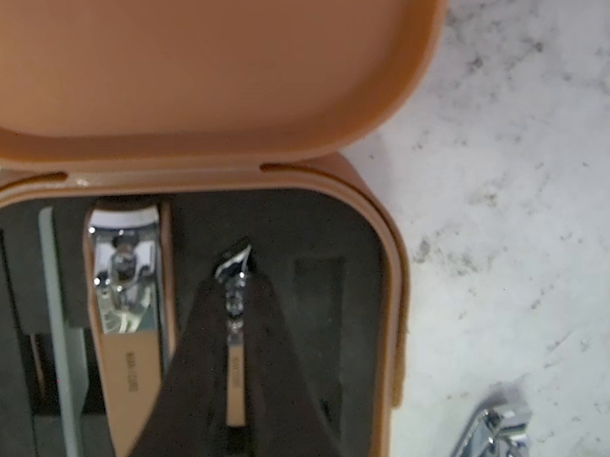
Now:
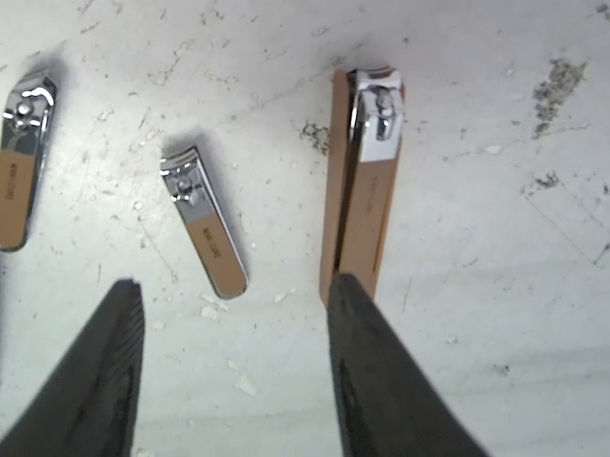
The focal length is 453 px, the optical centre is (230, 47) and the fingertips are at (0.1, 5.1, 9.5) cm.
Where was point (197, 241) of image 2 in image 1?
out of view
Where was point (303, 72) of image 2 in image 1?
out of view
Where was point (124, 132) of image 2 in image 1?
[558, 452]
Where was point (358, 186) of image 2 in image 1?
out of view
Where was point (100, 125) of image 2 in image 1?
[538, 446]
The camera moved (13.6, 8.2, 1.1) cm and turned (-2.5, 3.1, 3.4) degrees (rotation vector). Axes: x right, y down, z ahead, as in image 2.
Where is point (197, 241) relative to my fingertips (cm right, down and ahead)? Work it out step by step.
In image 1: out of view, so can't triangulate
Depth: about 14.4 cm
Right of the camera: about -1.1 cm
Down from the camera: about 5.8 cm
From the fingertips = (right, down, depth) - fingertips = (-1.1, 5.8, 14.4) - (0.1, 5.1, 9.5) = (-1.2, 0.7, 4.9) cm
If I closed now, would that point be between the fingertips? no
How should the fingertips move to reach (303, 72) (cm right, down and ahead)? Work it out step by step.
In image 1: out of view, so can't triangulate
Depth: about 14.5 cm
Right of the camera = (x - centre x) * depth / focal length = (303 - 230) * 14.5 / 453 = 2.3 cm
Down from the camera = (y - centre y) * depth / focal length = (72 - 47) * 14.5 / 453 = 0.8 cm
From the fingertips = (right, down, depth) - fingertips = (2.3, 0.8, 14.5) - (0.1, 5.1, 9.5) = (2.2, -4.3, 5.0) cm
If I closed now, would that point be between the fingertips? no
